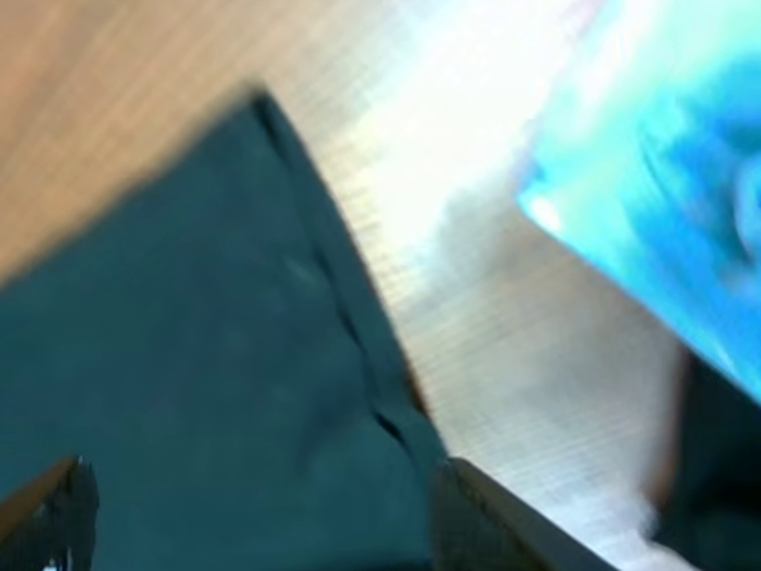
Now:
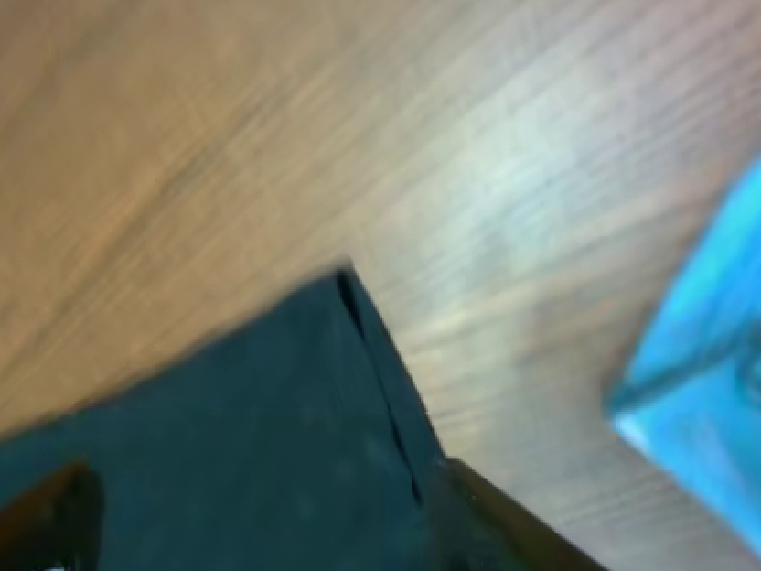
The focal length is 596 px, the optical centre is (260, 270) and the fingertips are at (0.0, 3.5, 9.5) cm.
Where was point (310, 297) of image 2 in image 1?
[232, 130]
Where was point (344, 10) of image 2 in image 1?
out of view
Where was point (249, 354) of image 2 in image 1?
[175, 195]
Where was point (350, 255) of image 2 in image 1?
[266, 78]
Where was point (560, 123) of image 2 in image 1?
out of view
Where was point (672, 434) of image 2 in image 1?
[579, 212]
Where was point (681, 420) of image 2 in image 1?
[588, 196]
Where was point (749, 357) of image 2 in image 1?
[654, 129]
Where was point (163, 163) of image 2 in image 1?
out of view
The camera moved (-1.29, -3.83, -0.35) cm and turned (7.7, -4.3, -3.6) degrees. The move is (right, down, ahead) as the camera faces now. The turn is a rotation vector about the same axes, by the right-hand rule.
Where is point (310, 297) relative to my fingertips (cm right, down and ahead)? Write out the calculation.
In image 1: (232, 130)
Lens distortion: small
Corrected for the turn = (232, 130) rotated by (-7.7, 4.3, 3.6) degrees = (283, 212)
Shift in y = 212 - 297 = -85 px
Pixels from centre = 212 - 270 = -58 px
Depth = (focal length * move down - pixels from centre * move ahead) / shift = (596 * (-3.83) - (-58) * (-0.35)) / (-85) = (-2282.68 - 20.3) / (-85) = -2302.98 / (-85) = 27.1 cm
Right of the camera = (x - centre x) * depth / focal length = (310 - 260) * 27.1 / 596 = 2.3 cm
Down from the camera = (y - centre y) * depth / focal length = (297 - 270) * 27.1 / 596 = 1.2 cm
From the fingertips = (right, down, depth) - fingertips = (2.3, 1.2, 27.1) - (0.0, 3.5, 9.5) = (2.3, -2.3, 17.6) cm
Between the fingers? no
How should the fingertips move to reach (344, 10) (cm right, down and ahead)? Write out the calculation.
In image 1: out of view, so can't triangulate
Depth ≈ 24.4 cm
Right of the camera = (x - centre x) * depth / focal length = (344 - 260) * 24.4 / 596 = 3.4 cm
Down from the camera = (y - centre y) * depth / focal length = (10 - 270) * 24.4 / 596 = -10.6 cm
From the fingertips = (right, down, depth) - fingertips = (3.4, -10.6, 24.4) - (0.0, 3.5, 9.5) = (3.4, -14.1, 14.9) cm
Between the fingers? no
